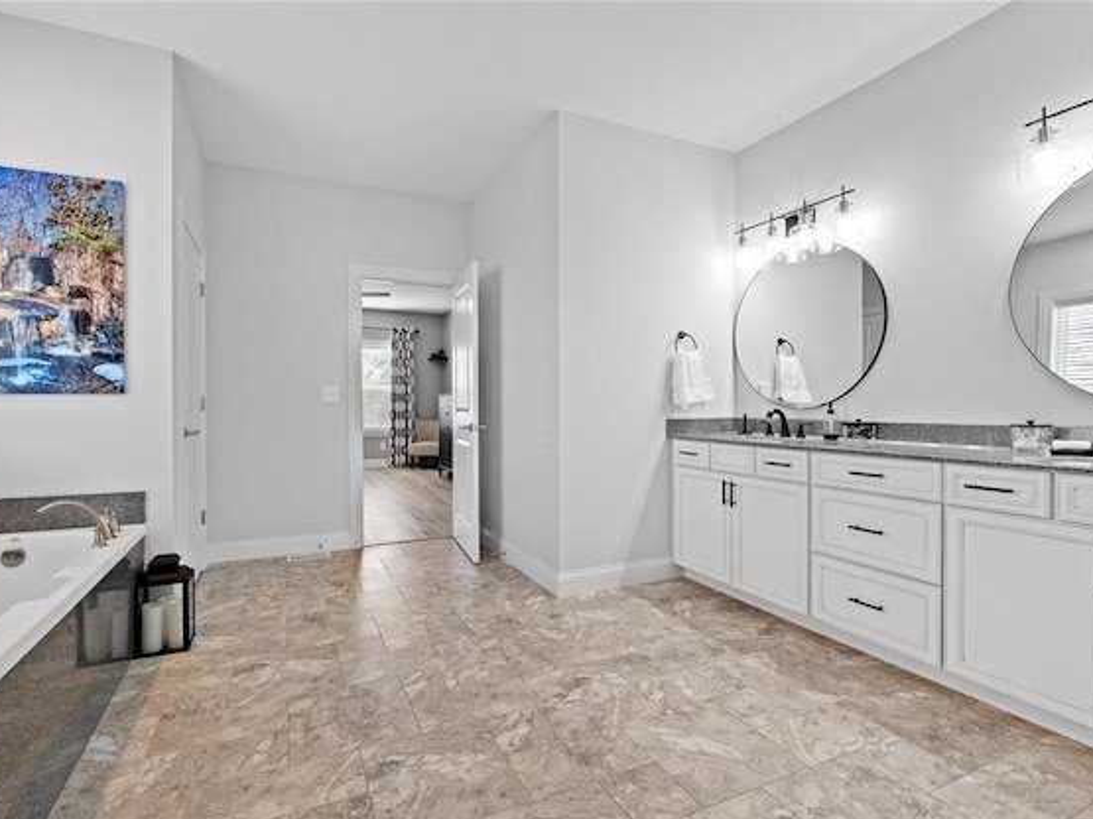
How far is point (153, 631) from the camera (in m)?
2.352
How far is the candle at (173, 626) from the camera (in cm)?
239.3
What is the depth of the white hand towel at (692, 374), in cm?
332.4
